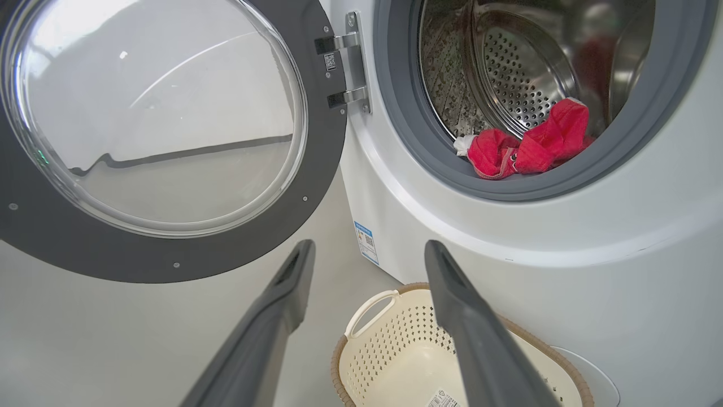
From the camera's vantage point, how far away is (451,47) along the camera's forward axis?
1.803 ft

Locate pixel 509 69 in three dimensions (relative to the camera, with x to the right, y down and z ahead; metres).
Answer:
(0.300, -0.268, 0.552)

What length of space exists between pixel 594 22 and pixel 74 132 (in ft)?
2.39

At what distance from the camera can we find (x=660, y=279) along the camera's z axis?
0.23 meters

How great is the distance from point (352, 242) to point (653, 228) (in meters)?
0.62

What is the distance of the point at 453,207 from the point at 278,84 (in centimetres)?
30.6

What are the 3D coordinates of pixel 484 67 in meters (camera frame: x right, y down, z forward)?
(0.262, -0.284, 0.581)

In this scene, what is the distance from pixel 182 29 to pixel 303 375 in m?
0.55

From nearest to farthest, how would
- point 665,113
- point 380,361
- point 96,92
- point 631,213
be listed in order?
point 665,113
point 631,213
point 96,92
point 380,361

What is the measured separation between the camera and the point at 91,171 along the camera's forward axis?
11.99 inches

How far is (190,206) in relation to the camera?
384 mm

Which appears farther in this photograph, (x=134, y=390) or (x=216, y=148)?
(x=134, y=390)

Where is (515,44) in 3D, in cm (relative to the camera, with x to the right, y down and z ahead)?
(29.8, -30.3, 52.4)

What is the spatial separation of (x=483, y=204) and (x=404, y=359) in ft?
1.00

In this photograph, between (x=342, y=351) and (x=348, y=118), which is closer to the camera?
(x=342, y=351)

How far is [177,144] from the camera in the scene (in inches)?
13.99

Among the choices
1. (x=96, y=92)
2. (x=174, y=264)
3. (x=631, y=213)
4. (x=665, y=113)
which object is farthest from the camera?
(x=174, y=264)

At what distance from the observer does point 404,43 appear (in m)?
0.39

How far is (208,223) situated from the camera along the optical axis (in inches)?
15.71

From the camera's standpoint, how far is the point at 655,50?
0.18 m

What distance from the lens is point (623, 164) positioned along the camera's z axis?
0.23 meters

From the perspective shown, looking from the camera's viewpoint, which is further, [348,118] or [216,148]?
[348,118]

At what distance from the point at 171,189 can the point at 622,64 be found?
701mm
